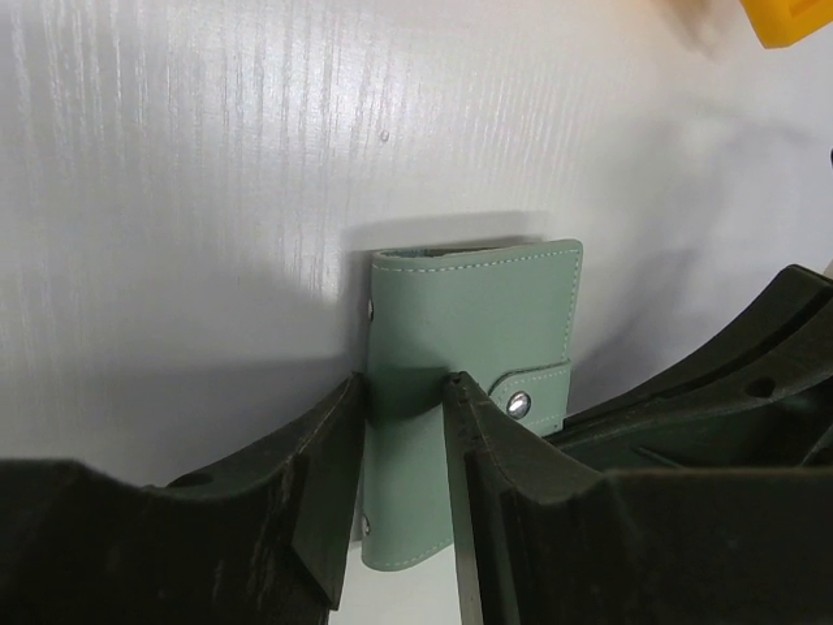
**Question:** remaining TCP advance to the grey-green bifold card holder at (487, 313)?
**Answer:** Roughly 1.6 cm

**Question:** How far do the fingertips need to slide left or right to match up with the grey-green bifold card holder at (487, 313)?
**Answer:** Right by 2.6 cm

